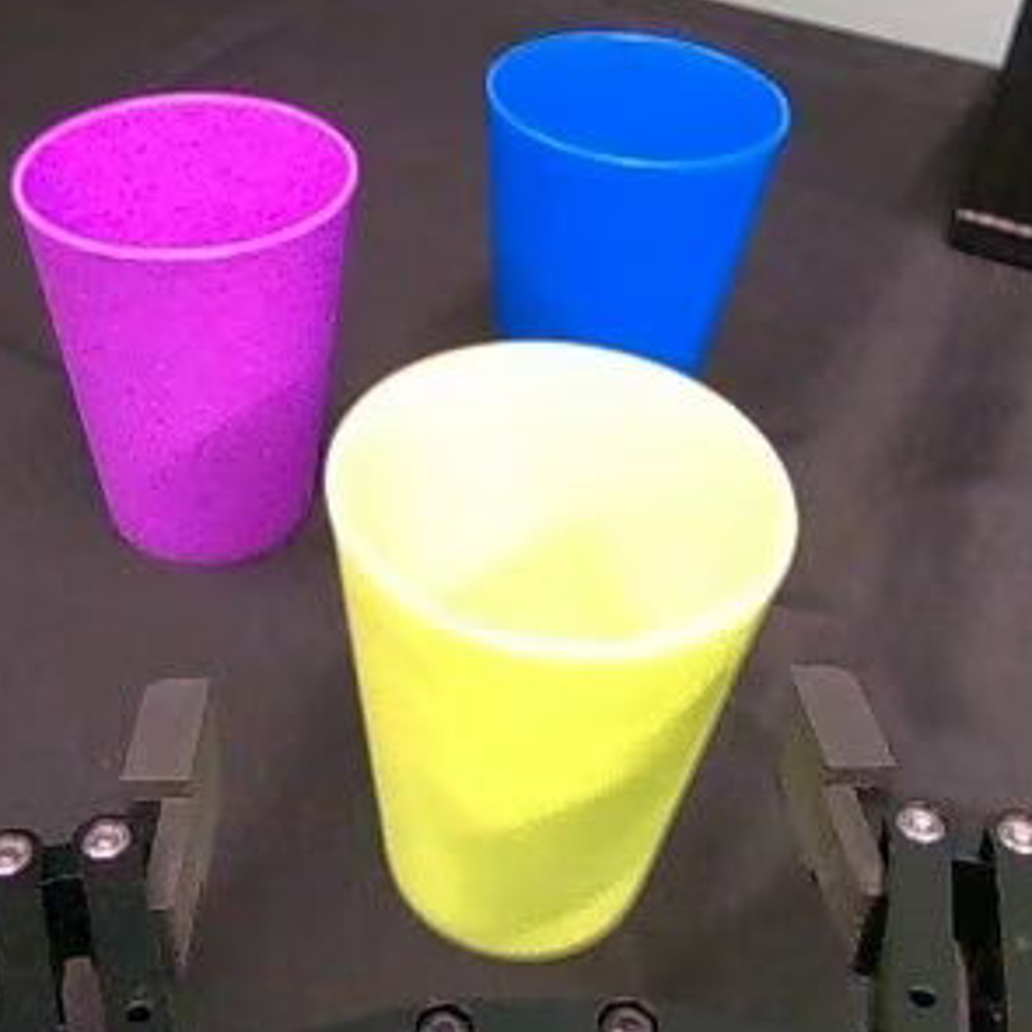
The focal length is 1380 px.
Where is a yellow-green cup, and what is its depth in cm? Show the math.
Location: (564, 522)
Endpoints: (535, 343), (629, 906)
Size in the image = sqrt((629 - 535)^2 + (906 - 343)^2) = 571 px
Real size: about 9.0 cm
Distance = focal length * real size / size in the image = 1380 * 9.0 / 571 = 21.8 cm
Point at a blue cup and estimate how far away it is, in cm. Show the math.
Location: (582, 271)
Endpoints: (491, 167), (752, 220)
Size in the image = sqrt((752 - 491)^2 + (220 - 167)^2) = 266 px
Real size: about 5.4 cm
Distance = focal length * real size / size in the image = 1380 * 5.4 / 266 = 28.0 cm
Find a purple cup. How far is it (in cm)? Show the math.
Location: (183, 218)
Endpoints: (136, 545), (196, 91)
Size in the image = sqrt((196 - 136)^2 + (545 - 91)^2) = 458 px
Real size: about 9.4 cm
Distance = focal length * real size / size in the image = 1380 * 9.4 / 458 = 28.3 cm
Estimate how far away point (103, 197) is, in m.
0.280
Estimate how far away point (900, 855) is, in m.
0.153
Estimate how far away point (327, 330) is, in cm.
26.7
